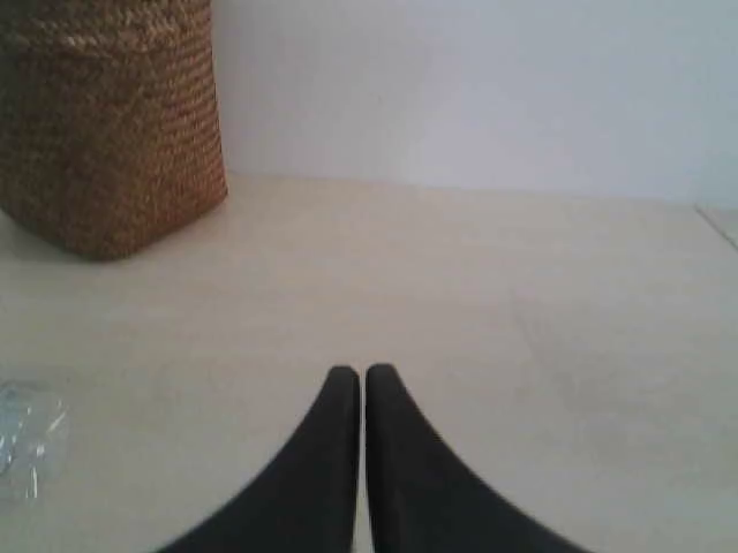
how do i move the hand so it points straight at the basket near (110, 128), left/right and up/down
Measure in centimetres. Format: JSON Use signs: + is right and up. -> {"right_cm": -20, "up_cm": 1}
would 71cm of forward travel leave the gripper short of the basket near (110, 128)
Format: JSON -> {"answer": false}
